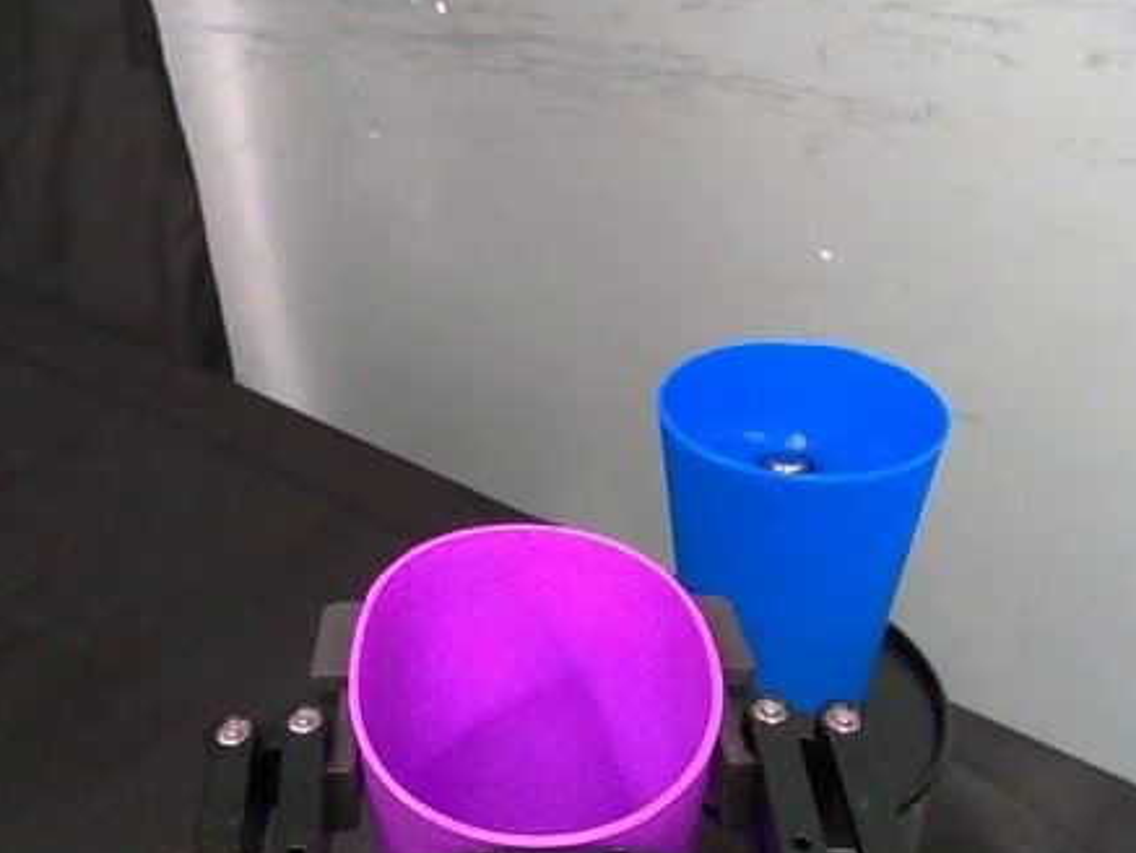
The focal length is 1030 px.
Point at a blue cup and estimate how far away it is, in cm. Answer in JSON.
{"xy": [801, 446], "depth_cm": 26.3}
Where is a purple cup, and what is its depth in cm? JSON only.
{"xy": [536, 680], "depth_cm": 17.0}
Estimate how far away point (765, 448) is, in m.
0.26
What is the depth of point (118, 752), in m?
0.37
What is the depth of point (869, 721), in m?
0.25
